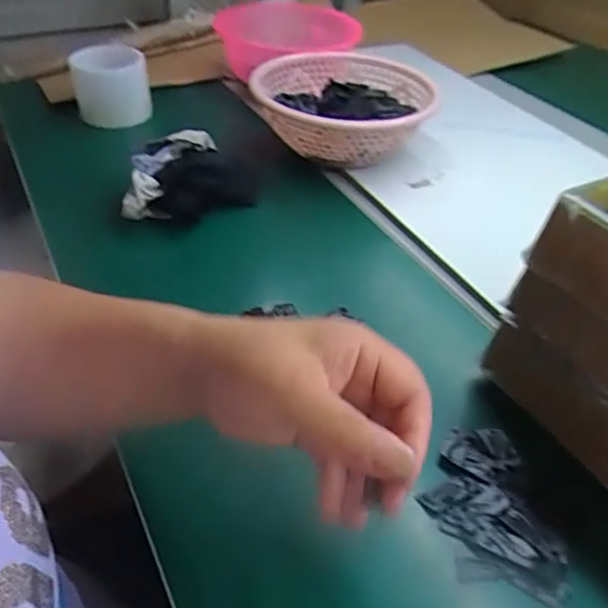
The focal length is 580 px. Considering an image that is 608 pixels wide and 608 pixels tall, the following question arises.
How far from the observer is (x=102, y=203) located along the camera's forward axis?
77.0 cm

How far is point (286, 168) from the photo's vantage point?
66.3 centimetres

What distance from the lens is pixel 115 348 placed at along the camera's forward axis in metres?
0.31

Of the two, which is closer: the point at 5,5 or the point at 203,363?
the point at 203,363

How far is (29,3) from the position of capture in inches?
40.54

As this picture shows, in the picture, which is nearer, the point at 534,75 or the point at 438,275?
the point at 438,275

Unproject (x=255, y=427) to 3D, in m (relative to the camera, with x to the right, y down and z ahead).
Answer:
(-0.024, 0.061, 0.288)

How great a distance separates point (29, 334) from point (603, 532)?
35.0 cm

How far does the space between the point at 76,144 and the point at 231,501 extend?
55.9cm

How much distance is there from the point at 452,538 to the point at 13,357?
27.7cm

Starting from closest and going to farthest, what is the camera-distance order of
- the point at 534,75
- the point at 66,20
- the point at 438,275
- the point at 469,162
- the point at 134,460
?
the point at 134,460, the point at 438,275, the point at 469,162, the point at 534,75, the point at 66,20

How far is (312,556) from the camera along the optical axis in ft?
1.15

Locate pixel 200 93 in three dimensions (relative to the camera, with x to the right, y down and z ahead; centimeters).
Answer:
(-13.3, -27.0, 74.2)

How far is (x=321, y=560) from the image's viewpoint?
348 millimetres

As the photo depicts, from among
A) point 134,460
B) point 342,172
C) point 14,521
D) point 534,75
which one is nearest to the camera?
point 14,521

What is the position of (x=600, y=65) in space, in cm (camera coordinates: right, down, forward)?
(44.2, -35.6, 86.4)

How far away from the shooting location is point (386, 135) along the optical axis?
0.57 meters

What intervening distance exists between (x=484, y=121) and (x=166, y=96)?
15.65 inches

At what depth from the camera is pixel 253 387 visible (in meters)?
0.26

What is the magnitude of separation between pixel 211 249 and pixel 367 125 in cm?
26.5

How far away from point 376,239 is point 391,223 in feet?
0.09

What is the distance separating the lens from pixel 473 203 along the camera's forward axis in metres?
0.79
